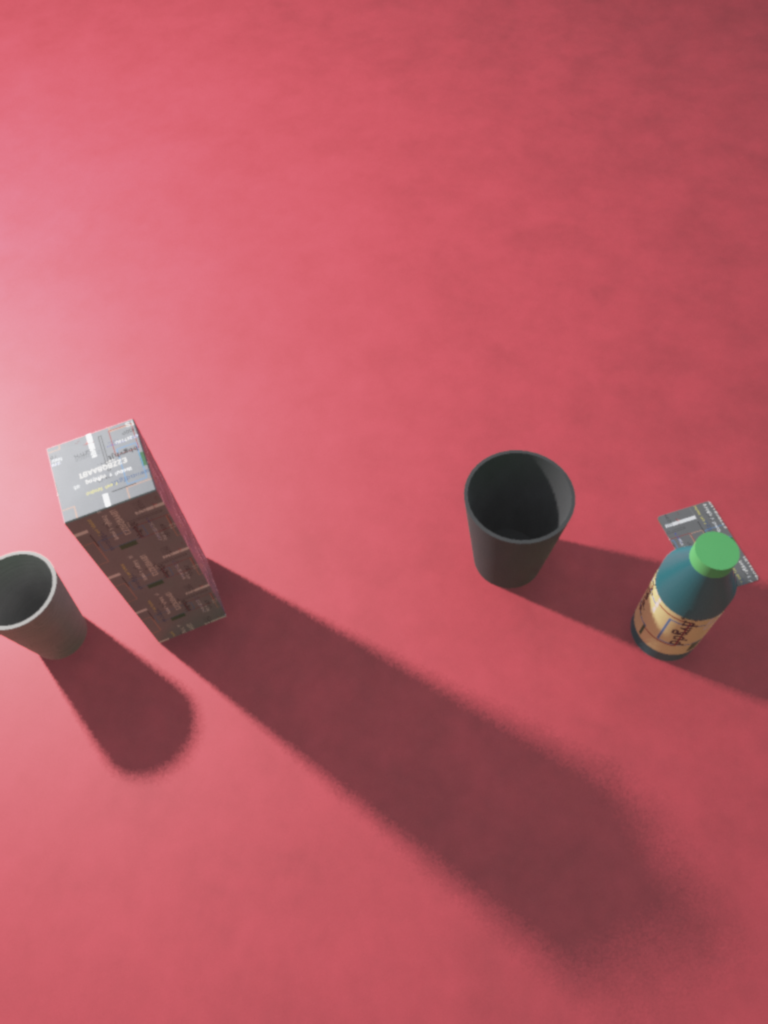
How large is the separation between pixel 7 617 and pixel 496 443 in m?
0.469

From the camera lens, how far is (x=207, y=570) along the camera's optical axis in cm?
67.5

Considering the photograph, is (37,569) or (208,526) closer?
(37,569)

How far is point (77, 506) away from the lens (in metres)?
0.507

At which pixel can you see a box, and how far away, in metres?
(135, 529), 0.536 metres

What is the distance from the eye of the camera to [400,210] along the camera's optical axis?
959 millimetres

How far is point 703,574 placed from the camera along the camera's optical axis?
54.4cm

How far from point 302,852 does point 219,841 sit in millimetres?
64

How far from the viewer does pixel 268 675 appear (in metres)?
0.659

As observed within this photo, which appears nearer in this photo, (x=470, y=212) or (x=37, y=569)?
(x=37, y=569)

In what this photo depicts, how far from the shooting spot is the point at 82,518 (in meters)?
0.504

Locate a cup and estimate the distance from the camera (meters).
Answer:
(27, 596), 0.665 meters

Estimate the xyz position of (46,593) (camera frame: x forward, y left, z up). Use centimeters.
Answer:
(67.3, 29.1, -7.0)

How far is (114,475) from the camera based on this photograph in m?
0.519

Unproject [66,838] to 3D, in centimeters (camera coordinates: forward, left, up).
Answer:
(60.0, 24.4, -25.1)

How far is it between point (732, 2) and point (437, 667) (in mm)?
1132

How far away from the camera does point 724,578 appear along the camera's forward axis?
550mm

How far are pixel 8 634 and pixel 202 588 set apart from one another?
15.0 centimetres

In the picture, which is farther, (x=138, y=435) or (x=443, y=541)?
(x=443, y=541)
